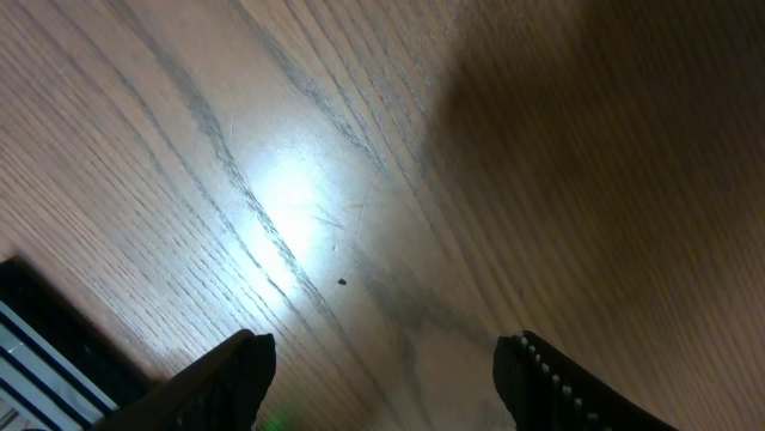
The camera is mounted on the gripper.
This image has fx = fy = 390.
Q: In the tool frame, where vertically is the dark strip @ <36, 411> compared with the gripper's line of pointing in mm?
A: I'd say 140 mm down.
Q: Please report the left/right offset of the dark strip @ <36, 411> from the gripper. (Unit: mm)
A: It's 214 mm left.
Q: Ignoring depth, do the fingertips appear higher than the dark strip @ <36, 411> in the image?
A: Yes.
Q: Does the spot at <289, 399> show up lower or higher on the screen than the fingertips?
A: In the 2D image, the spot at <289, 399> appears lower than the fingertips.
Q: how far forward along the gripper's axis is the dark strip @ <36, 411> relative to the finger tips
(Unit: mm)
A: The dark strip @ <36, 411>: 89 mm.
